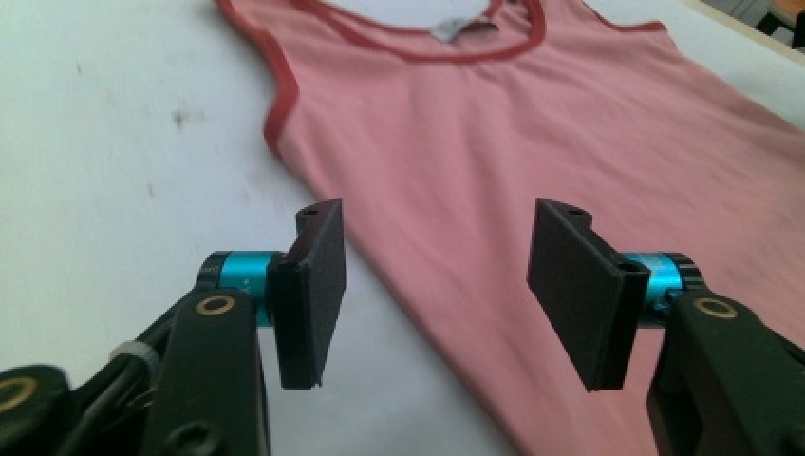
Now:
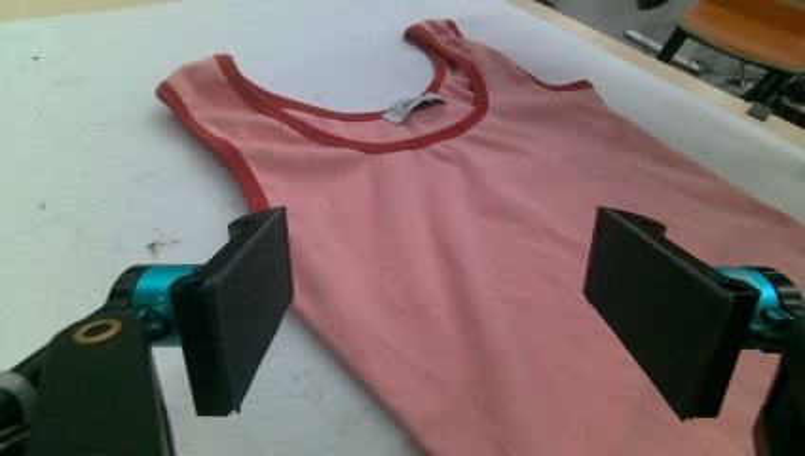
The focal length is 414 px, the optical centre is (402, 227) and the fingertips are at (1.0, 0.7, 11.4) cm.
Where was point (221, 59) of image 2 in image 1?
out of view
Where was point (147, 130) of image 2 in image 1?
[188, 15]
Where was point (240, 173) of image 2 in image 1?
[273, 61]
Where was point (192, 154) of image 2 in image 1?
[229, 42]
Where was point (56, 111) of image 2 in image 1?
out of view
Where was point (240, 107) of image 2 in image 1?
[283, 4]
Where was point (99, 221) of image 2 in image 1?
[130, 89]
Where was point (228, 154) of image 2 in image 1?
[265, 43]
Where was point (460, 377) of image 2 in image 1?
[477, 274]
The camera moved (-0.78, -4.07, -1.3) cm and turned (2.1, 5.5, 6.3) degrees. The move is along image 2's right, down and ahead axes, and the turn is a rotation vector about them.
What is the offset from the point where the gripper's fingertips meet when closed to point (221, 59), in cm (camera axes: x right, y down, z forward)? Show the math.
Match in image 1: out of view, so can't triangulate
Depth ≈ 25.8 cm
Right of the camera ≈ -11.4 cm
Down from the camera ≈ -10.6 cm
From the fingertips = (right, down, depth) - fingertips = (-11.4, -10.6, 25.8) - (1.0, 0.7, 11.4) = (-12.4, -11.3, 14.4) cm
Would the fingertips close on that exact spot? no
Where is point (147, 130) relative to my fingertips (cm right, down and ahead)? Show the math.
Match in image 1: (188, 15)
Lens distortion: small
With the camera's turn undone = (188, 15) rotated by (-2.1, -5.5, -6.3) degrees = (117, 50)
Parallax in y = 50 - 130 = -80 px
Pixels from centre = 50 - 227 = -177 px
Depth = (focal length · move down - pixels from centre · move ahead) / parallax = (414 · (-4.07) - (-177) · (-1.3)) / (-80) = (-1684.98 - 230.1) / (-80) = -1915.08 / (-80) = 23.9 cm
Right of the camera ≈ -14.9 cm
Down from the camera ≈ -5.7 cm
From the fingertips = (right, down, depth) - fingertips = (-14.9, -5.7, 23.9) - (1.0, 0.7, 11.4) = (-15.9, -6.4, 12.5) cm
Would the fingertips close on that exact spot? no
